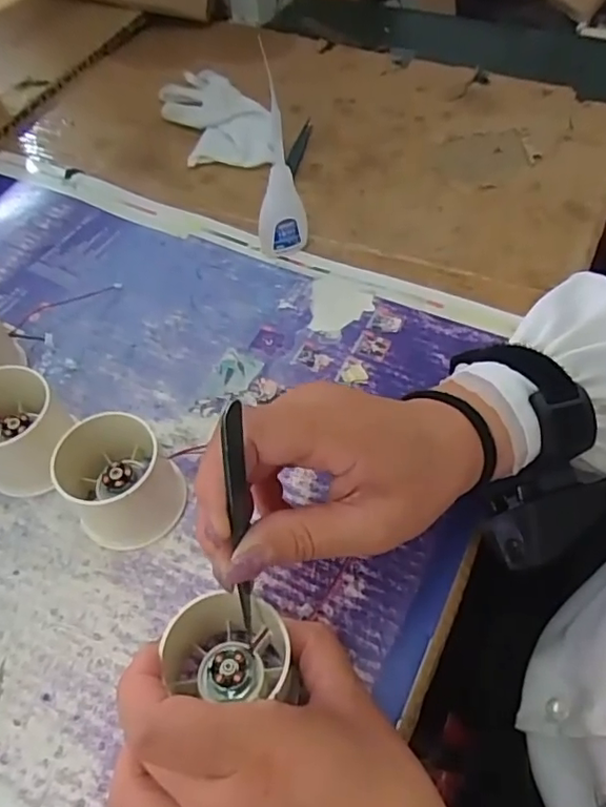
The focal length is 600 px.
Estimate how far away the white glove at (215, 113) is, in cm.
51.6
